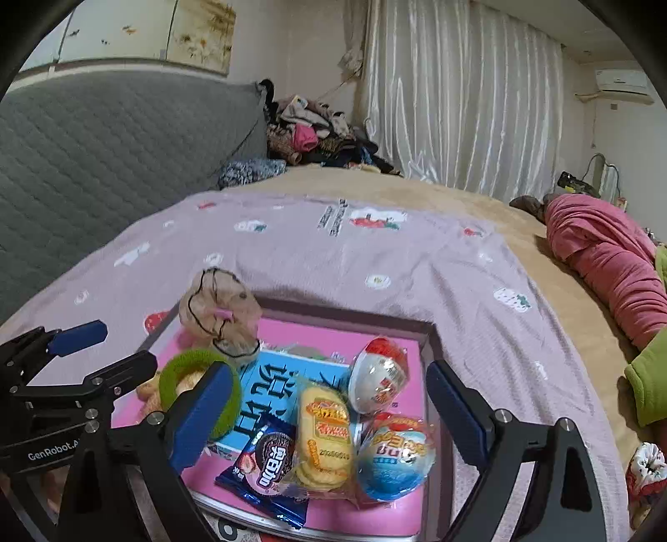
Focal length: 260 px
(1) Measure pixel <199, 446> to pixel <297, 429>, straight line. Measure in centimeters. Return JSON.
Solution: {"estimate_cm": 10.4}
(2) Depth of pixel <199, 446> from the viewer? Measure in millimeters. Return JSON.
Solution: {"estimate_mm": 71}
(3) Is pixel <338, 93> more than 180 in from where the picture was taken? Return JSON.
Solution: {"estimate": false}
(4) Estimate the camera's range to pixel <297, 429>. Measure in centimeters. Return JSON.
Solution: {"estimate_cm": 16.3}
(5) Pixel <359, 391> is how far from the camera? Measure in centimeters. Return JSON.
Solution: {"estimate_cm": 18.9}
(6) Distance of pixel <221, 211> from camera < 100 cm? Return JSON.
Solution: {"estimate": true}
